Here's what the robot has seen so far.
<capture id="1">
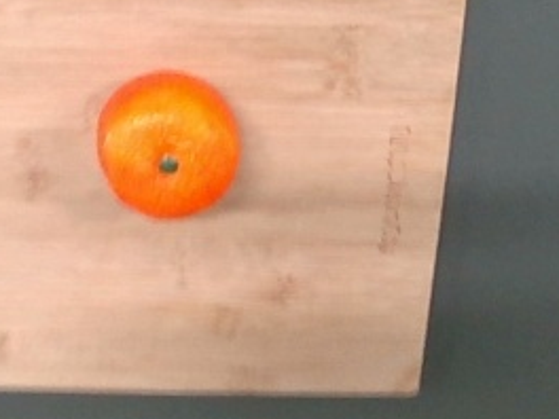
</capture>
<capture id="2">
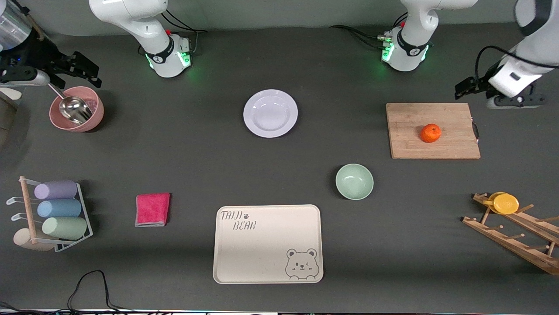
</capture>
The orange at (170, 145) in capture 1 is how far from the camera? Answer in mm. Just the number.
364
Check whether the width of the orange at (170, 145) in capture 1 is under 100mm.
Yes
